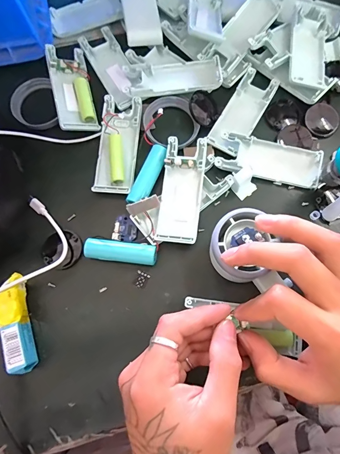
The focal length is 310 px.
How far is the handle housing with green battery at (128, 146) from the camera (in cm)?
32.2
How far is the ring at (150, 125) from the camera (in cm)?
33.0
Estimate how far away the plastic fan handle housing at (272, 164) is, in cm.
32.0
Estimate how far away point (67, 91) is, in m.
0.325
